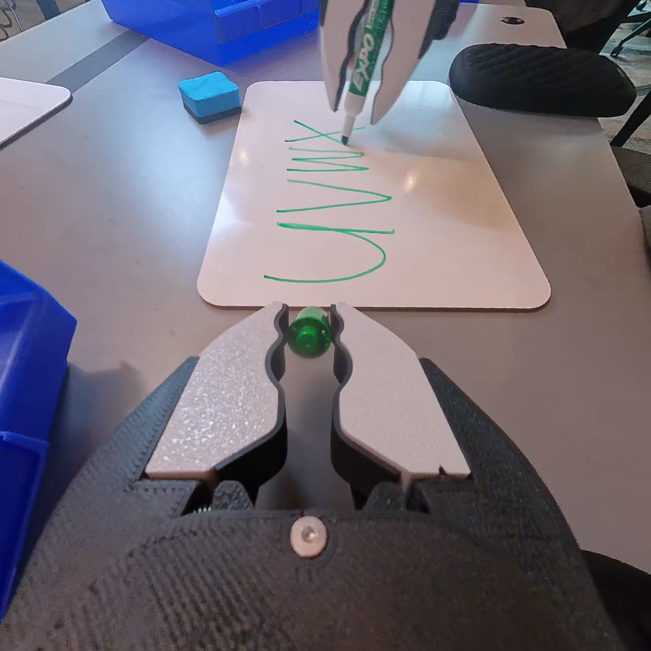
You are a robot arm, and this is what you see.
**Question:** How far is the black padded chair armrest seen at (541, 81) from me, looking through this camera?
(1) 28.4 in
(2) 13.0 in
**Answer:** 2

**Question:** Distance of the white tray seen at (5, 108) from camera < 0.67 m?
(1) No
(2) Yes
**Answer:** 2

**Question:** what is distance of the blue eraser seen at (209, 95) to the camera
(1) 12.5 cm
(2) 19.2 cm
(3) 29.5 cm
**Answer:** 3

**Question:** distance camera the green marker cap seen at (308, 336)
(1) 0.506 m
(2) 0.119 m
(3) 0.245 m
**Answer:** 2

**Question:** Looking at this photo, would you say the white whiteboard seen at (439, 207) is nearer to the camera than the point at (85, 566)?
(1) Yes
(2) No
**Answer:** 2

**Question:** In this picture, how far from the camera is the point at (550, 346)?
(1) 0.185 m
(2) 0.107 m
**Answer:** 1

